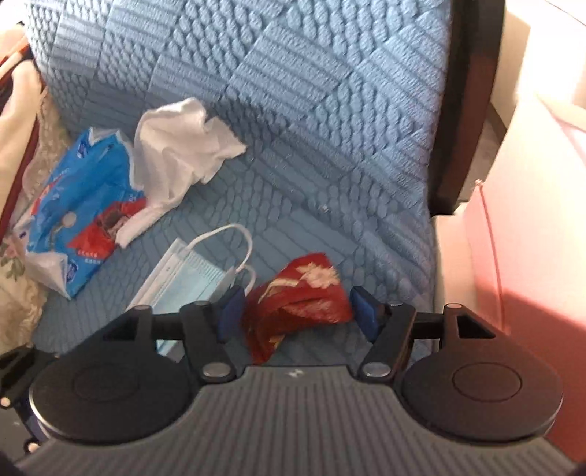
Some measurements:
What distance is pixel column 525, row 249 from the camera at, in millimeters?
104 mm.
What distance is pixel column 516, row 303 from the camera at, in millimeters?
104 mm.
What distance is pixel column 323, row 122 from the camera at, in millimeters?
185 mm.
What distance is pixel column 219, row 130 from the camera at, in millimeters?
207 mm.
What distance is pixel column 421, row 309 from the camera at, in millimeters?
151 mm.
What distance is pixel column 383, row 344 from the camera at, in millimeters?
68 mm.
